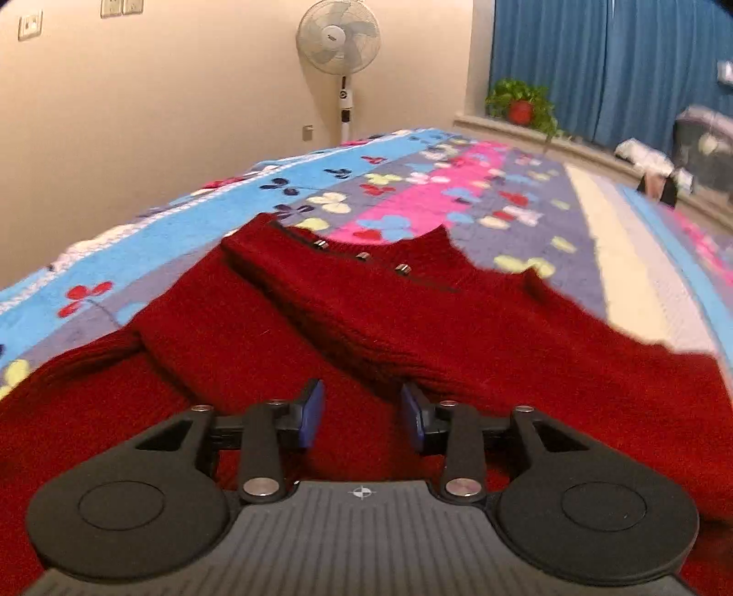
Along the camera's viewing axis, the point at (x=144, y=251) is 33.0 cm out.
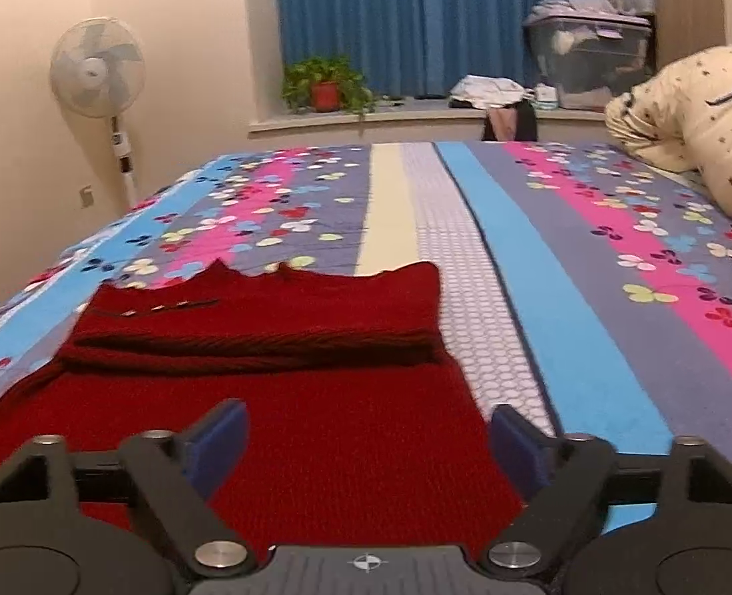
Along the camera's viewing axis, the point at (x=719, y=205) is 92.3 cm out.
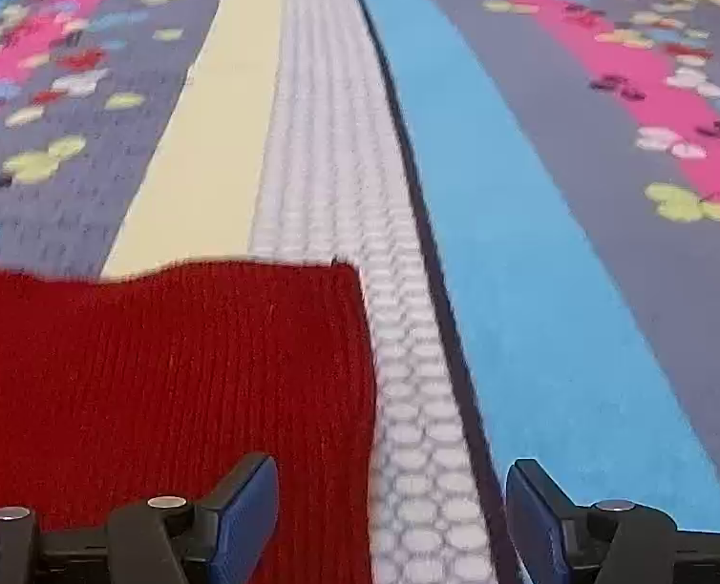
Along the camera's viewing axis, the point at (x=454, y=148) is 56.3 cm out.
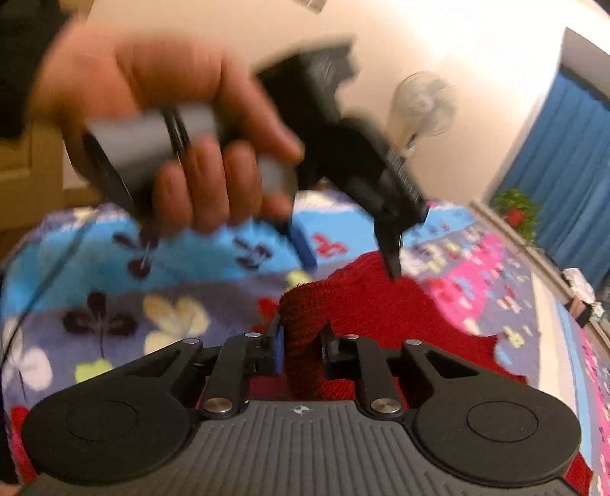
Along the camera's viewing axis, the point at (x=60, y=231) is 22.3 cm out.
